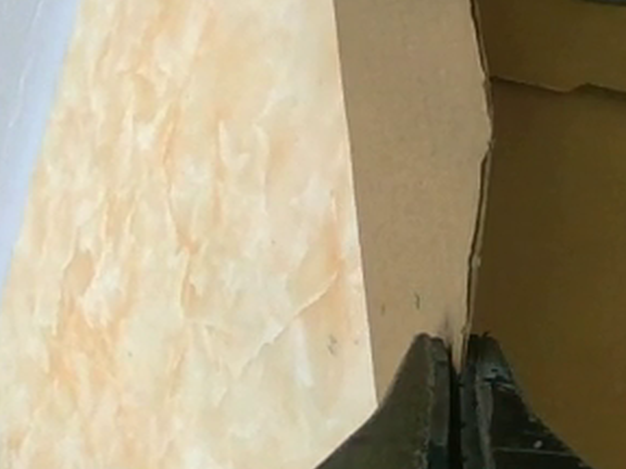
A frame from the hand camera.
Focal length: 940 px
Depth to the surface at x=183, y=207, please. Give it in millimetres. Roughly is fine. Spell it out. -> Four hundred seven millimetres.
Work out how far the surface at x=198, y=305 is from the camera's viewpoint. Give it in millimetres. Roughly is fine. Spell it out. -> Three hundred ninety-three millimetres.
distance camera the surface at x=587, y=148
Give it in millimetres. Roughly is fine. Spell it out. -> Two hundred two millimetres.
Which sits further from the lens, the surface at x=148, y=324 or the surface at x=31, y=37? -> The surface at x=31, y=37.
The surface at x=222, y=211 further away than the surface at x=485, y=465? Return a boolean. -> True
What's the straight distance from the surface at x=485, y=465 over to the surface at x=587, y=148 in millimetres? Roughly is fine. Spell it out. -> One hundred twenty-six millimetres.
